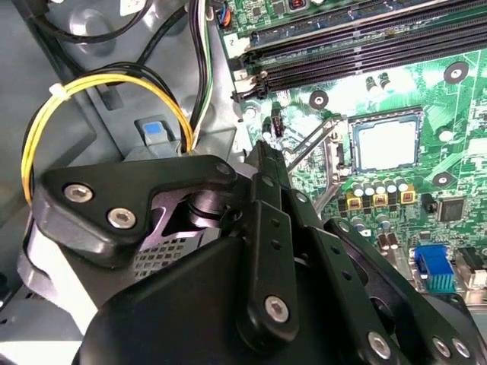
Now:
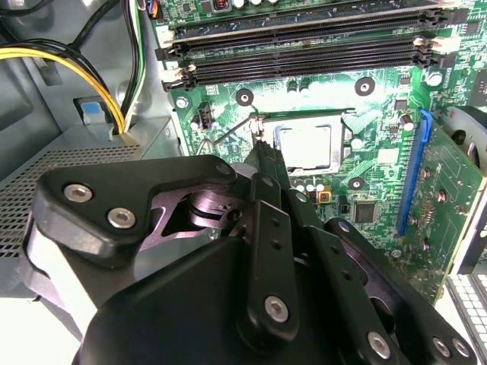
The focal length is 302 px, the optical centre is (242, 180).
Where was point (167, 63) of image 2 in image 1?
[234, 73]
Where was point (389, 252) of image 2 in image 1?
[479, 250]
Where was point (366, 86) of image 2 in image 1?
[457, 72]
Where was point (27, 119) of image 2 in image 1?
[92, 147]
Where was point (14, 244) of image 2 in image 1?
hidden
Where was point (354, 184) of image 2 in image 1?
[440, 180]
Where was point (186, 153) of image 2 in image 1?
hidden
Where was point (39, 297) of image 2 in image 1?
hidden
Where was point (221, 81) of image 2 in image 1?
[294, 85]
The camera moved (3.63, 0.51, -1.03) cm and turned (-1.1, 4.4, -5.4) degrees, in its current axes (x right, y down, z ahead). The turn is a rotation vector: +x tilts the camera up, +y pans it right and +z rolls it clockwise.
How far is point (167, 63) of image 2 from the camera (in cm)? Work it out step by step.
Same point in image 1: (234, 73)
Lens distortion: small
With the camera's turn undone = (234, 73) rotated by (1.1, -4.4, 5.4) degrees = (221, 65)
Disparity in x = 221 - 167 = 54 px
Pixels from centre = 221 - 242 = -21 px
Depth = (focal length · move right - pixels from centre · move ahead) / disparity = (302 · 3.63 - (-21) · (-1.03)) / 54 = (1096.26 - 21.63) / 54 = 1074.63 / 54 = 19.9 cm
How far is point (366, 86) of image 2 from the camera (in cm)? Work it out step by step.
Same point in image 1: (457, 72)
Lens distortion: small
With the camera's turn undone = (457, 72) rotated by (1.1, -4.4, 5.4) degrees = (434, 90)
Disparity in x = 434 - 366 = 68 px
Pixels from centre = 434 - 242 = 192 px
Depth = (focal length · move right - pixels from centre · move ahead) / disparity = (302 · 3.63 - 192 · (-1.03)) / 68 = (1096.26 - (-197.76)) / 68 = 1294.02 / 68 = 19.0 cm
